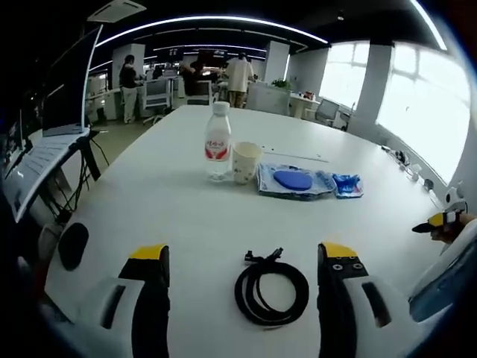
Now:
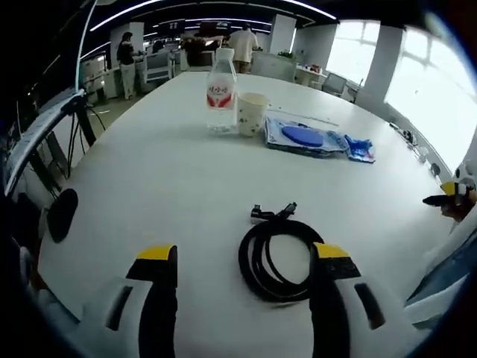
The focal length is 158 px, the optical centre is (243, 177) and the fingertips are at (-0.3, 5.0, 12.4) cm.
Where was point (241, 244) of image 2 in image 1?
[236, 282]
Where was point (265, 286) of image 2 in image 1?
[257, 314]
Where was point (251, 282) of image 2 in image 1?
[245, 312]
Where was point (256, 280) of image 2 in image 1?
[249, 310]
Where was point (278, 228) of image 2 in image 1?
[267, 268]
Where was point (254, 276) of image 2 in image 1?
[247, 307]
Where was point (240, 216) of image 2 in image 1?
[235, 259]
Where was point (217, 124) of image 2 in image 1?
[214, 173]
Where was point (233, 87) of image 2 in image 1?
[229, 141]
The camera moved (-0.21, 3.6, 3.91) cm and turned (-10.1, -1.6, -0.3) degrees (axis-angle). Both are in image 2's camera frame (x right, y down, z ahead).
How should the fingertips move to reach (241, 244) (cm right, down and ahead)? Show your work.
Same point in image 1: (236, 282)
Lens distortion: too large to triangulate
Depth ≈ 16.1 cm
Right of the camera ≈ -0.2 cm
Down from the camera ≈ 7.3 cm
From the fingertips = (right, down, depth) - fingertips = (-0.2, 7.3, 16.1) - (-0.3, 5.0, 12.4) = (0.1, 2.3, 3.7) cm
Between the fingers? no
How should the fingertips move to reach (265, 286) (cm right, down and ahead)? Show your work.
Same point in image 1: (257, 314)
Lens distortion: too large to triangulate
Depth ≈ 13.1 cm
Right of the camera ≈ 2.2 cm
Down from the camera ≈ 11.1 cm
From the fingertips = (right, down, depth) - fingertips = (2.2, 11.1, 13.1) - (-0.3, 5.0, 12.4) = (2.5, 6.1, 0.7) cm
Between the fingers? no
